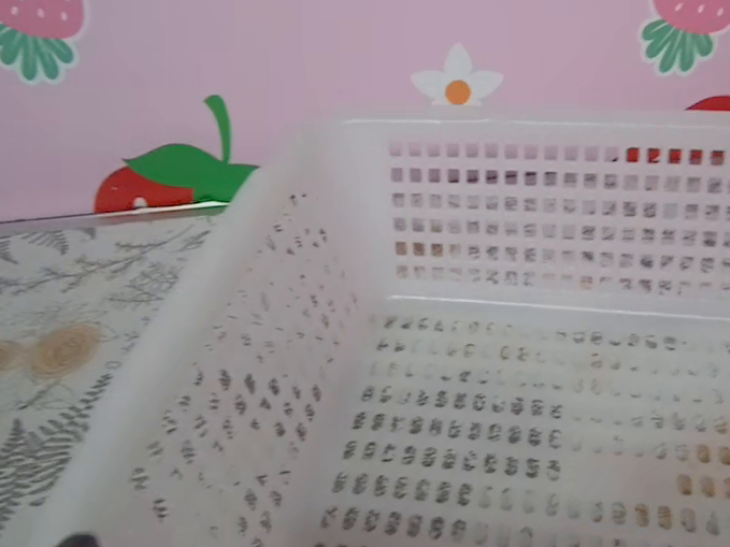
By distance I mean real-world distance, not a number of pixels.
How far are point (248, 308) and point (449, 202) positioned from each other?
0.423 feet

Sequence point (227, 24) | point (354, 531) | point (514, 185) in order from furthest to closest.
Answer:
1. point (227, 24)
2. point (514, 185)
3. point (354, 531)

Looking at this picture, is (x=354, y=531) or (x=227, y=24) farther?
(x=227, y=24)

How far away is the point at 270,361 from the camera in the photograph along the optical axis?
0.332 m

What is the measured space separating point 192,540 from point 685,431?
215mm

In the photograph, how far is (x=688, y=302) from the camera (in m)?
0.375

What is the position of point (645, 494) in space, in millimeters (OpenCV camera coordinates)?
(123, 88, 314)

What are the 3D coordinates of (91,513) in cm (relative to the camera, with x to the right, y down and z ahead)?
(-7.8, 6.4, 23.9)

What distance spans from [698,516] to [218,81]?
390 mm

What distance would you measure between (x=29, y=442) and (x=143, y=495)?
17.4cm

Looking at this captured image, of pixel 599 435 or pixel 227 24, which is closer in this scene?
pixel 599 435

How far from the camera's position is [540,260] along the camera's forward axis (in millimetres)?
392

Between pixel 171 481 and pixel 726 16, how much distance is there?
431 mm

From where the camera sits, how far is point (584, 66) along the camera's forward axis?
0.485m

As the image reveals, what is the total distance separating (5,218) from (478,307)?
1.262 feet

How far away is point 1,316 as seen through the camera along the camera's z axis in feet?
1.584

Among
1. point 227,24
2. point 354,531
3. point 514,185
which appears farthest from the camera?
point 227,24

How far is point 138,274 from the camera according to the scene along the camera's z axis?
0.491 meters

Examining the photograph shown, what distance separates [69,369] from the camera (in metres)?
0.440

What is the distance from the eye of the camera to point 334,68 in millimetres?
501

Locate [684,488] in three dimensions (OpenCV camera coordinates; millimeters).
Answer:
(142, 87, 317)

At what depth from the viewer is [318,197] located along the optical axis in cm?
37.9
